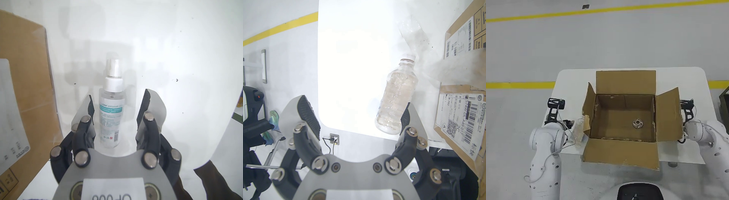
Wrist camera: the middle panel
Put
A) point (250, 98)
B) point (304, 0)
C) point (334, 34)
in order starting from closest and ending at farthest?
point (334, 34) → point (304, 0) → point (250, 98)

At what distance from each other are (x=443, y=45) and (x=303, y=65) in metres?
1.217

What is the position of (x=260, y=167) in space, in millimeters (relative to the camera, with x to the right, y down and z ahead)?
(-1010, 668, 802)

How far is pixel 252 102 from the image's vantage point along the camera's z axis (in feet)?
3.727

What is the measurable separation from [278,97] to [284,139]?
23.25 inches

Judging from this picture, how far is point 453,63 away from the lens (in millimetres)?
179

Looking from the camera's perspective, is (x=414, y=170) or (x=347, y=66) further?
(x=414, y=170)

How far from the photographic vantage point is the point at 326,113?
331 mm

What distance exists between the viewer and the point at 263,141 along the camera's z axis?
1257 millimetres

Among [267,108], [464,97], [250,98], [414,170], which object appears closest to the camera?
[464,97]

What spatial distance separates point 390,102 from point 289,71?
135.5cm

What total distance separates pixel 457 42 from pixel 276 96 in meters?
1.713

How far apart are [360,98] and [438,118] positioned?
20.0 cm

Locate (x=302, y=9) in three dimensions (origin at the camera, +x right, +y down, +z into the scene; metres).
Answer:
(-0.692, -1.027, 0.964)

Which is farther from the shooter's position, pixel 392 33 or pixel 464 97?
pixel 392 33

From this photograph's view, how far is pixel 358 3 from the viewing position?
0.851 ft

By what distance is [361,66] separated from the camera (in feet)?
0.919

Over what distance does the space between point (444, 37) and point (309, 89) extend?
1151 mm

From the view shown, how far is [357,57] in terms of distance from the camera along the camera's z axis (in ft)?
0.919

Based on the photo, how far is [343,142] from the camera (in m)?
1.021

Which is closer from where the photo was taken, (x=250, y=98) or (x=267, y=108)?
(x=250, y=98)

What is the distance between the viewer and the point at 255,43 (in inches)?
48.46

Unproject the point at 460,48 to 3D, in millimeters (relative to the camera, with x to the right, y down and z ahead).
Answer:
(161, -87, 158)
